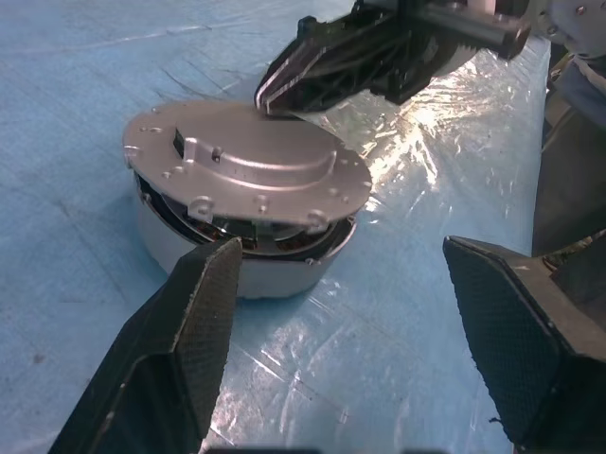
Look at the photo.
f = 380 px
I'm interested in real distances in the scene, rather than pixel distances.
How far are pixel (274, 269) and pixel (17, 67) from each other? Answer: 184 mm or so.
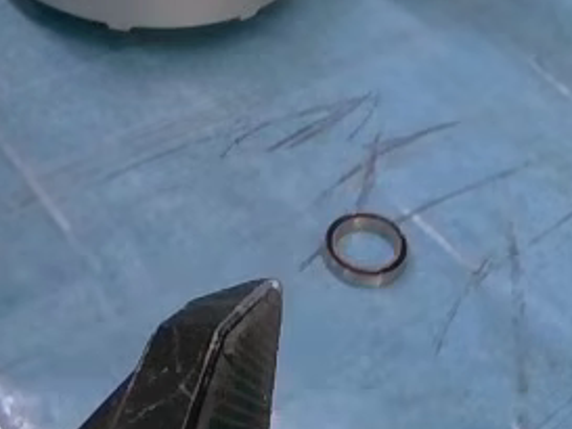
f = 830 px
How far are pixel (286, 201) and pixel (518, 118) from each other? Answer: 77 mm or so.
